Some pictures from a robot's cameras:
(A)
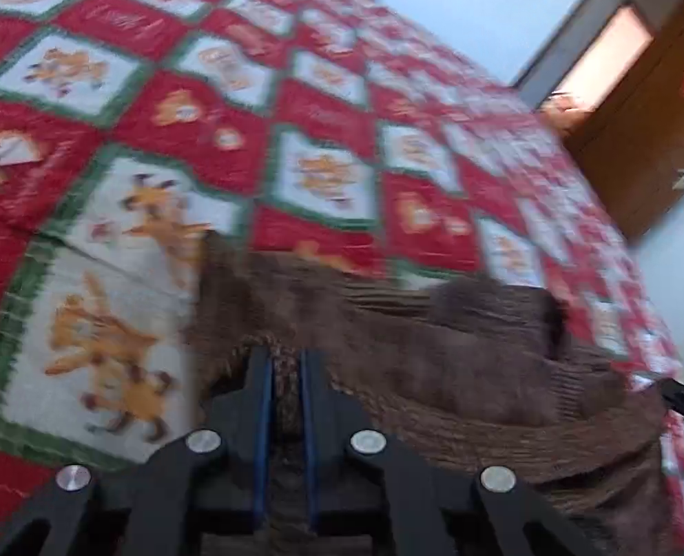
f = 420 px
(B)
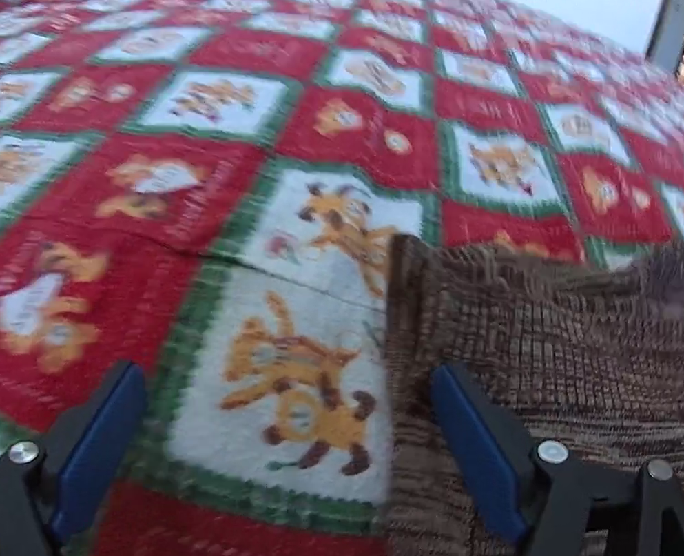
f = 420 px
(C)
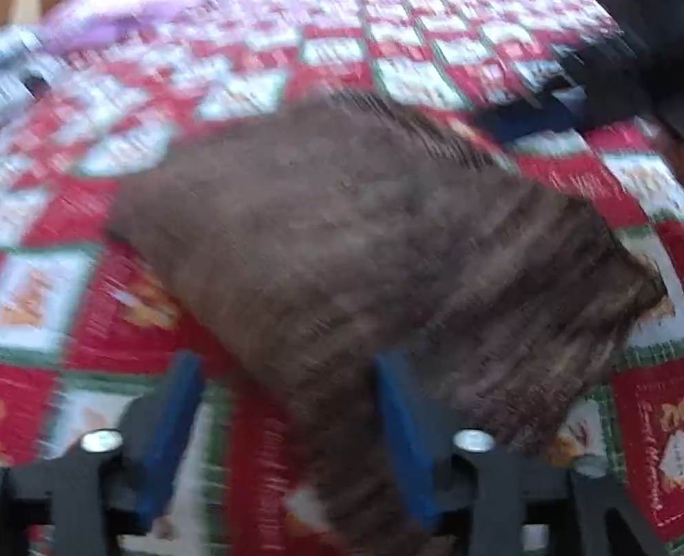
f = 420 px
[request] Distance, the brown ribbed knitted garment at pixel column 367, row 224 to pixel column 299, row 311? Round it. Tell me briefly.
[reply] Roughly 6 cm in a straight line.
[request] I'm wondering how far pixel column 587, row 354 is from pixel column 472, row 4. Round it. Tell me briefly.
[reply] I get 90 cm.
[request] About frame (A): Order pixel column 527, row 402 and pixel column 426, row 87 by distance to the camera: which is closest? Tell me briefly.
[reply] That would be pixel column 527, row 402.
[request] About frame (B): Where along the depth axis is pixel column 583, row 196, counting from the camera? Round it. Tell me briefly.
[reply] I'd estimate 24 cm.
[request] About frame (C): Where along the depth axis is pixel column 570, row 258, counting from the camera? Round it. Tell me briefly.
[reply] The camera is 19 cm from pixel column 570, row 258.
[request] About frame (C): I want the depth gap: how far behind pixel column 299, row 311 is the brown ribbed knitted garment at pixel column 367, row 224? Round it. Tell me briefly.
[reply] That's about 4 cm.
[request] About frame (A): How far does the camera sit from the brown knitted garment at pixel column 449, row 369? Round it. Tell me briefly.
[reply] Roughly 20 cm.
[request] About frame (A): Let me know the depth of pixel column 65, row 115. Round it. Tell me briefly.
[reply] Around 18 cm.
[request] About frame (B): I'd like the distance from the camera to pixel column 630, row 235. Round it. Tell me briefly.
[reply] Roughly 22 cm from the viewpoint.
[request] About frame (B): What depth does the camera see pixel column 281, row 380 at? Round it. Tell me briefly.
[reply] Depth: 13 cm.
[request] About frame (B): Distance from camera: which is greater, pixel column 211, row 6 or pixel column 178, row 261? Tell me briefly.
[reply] Pixel column 211, row 6.
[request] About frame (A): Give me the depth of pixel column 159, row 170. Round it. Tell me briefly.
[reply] Pixel column 159, row 170 sits about 20 cm away.
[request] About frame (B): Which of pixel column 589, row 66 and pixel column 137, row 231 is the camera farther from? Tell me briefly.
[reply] Pixel column 589, row 66 is the farther one.
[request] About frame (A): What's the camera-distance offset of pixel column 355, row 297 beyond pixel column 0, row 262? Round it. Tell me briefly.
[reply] Around 8 cm deeper.
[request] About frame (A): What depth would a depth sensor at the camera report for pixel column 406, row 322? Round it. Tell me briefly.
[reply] I'd estimate 21 cm.
